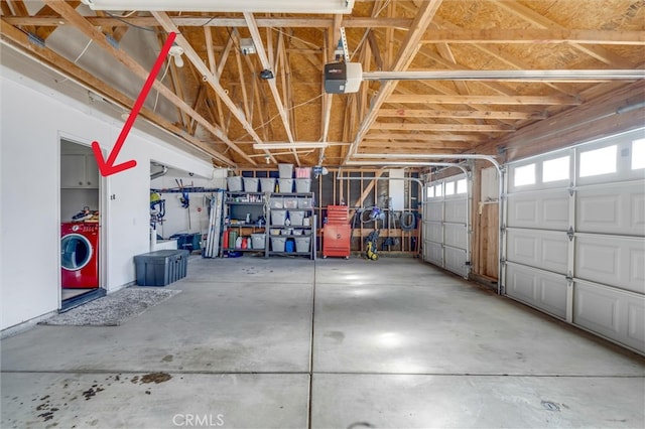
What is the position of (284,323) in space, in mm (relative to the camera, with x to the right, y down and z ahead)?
(-463, 1339, 3521)

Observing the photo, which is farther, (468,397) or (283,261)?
(283,261)

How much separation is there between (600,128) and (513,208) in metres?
1.68

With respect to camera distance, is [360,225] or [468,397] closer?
[468,397]

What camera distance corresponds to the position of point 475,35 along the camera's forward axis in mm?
2482

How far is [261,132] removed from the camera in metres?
8.02

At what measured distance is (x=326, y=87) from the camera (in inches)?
101

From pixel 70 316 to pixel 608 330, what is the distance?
6.36 meters

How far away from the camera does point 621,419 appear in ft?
6.39

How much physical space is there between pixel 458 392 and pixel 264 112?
7.11 meters

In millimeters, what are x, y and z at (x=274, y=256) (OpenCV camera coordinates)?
(-1511, 1320, 9078)

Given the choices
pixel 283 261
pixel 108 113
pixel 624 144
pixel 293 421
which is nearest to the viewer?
pixel 293 421

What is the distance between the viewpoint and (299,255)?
909cm

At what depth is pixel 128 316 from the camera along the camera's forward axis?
3660mm

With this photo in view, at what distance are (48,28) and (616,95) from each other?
20.1ft

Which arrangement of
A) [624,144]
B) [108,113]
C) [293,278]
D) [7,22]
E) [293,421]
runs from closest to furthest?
1. [293,421]
2. [7,22]
3. [624,144]
4. [108,113]
5. [293,278]

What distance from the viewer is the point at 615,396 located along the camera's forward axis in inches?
86.5

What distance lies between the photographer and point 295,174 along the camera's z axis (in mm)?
9219

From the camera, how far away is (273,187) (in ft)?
29.6

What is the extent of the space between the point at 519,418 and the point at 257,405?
1787 mm

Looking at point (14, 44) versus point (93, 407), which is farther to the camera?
point (14, 44)

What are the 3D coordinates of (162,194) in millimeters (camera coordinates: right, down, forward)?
(-5228, -643, 9414)

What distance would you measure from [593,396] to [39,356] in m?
4.66
